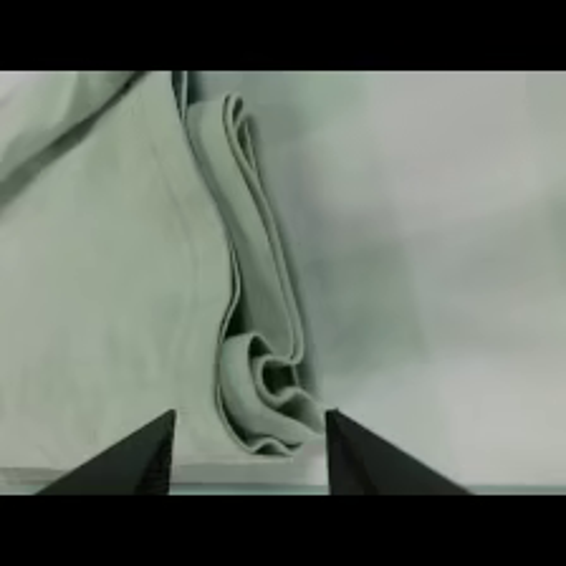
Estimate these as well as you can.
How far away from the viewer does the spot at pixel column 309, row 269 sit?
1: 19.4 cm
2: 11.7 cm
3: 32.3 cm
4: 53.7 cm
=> 1
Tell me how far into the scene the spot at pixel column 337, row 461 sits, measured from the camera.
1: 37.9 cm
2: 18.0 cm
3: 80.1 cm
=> 2
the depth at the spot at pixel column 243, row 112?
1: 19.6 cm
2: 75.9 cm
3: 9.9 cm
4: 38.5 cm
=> 1
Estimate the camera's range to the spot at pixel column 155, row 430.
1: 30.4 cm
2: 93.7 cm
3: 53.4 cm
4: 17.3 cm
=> 4
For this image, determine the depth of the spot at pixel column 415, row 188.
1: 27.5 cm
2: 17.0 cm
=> 2
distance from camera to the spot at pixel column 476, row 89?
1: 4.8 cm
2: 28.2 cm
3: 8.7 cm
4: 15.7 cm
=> 4
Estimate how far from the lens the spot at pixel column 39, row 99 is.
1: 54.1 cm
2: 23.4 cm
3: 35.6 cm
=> 2
